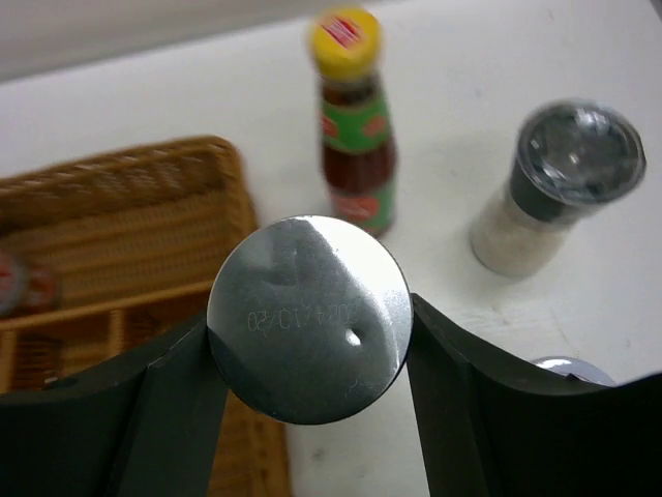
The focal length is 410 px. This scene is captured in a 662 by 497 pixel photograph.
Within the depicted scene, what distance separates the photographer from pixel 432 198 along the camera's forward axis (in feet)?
1.146

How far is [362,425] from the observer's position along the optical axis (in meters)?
0.295

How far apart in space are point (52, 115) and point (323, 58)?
1.325 feet

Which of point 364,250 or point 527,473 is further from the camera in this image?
point 364,250

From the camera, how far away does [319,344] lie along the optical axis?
106 millimetres

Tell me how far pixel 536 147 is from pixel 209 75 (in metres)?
0.349

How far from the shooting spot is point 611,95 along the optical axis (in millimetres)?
363

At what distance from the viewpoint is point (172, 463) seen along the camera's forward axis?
0.290ft

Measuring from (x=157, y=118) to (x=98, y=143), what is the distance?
6.6 cm

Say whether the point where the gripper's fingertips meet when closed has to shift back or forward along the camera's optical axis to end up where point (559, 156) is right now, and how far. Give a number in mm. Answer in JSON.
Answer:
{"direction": "forward", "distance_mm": 57}

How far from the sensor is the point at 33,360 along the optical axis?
305 mm

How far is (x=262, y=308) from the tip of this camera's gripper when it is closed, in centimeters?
4.3

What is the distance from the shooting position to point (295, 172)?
1.228ft

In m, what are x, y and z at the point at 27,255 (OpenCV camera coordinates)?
(-0.280, 0.003, 0.368)

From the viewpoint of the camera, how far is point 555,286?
31.3 centimetres

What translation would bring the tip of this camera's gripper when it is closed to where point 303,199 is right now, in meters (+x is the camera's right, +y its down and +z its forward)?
(-0.021, -0.066, 0.214)

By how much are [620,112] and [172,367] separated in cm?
42.2

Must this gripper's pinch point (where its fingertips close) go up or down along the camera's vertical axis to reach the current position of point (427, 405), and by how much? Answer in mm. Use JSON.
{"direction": "down", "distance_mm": 23}

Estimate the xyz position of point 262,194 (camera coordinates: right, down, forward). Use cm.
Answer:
(-6.4, -5.3, 37.1)

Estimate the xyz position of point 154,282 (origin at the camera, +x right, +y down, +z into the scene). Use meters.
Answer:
(-0.152, 0.026, 0.345)

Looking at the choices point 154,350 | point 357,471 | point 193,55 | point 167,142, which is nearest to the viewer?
point 154,350

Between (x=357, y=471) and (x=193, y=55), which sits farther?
(x=193, y=55)

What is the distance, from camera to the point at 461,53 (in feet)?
1.310

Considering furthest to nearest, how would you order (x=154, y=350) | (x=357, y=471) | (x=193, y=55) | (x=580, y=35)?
(x=193, y=55)
(x=580, y=35)
(x=357, y=471)
(x=154, y=350)

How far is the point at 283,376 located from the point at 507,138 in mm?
335

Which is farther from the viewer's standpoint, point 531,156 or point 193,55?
point 193,55

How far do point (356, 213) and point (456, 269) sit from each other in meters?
0.099
